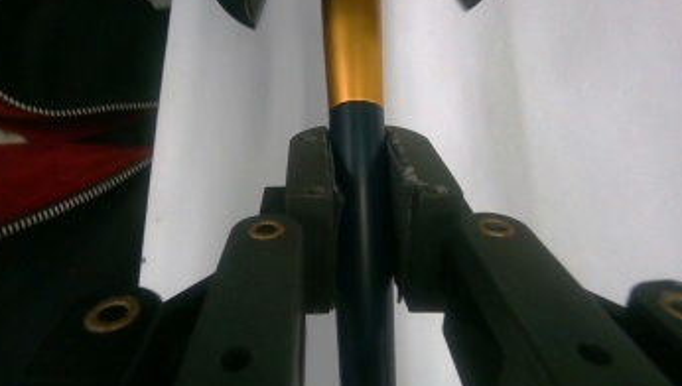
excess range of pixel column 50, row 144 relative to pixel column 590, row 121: 33 mm
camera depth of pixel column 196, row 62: 220 mm
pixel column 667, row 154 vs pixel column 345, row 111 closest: pixel column 345, row 111
